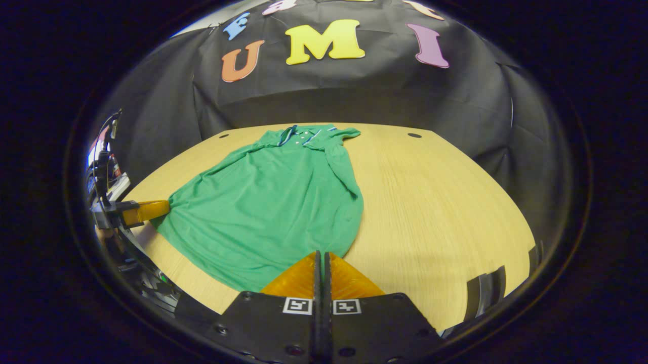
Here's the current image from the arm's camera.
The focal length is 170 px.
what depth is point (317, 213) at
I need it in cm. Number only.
21.6

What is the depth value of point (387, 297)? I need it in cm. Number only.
6.3

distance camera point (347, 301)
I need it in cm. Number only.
6.4

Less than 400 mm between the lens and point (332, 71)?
No

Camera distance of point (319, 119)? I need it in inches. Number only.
26.1

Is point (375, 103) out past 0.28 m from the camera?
Yes

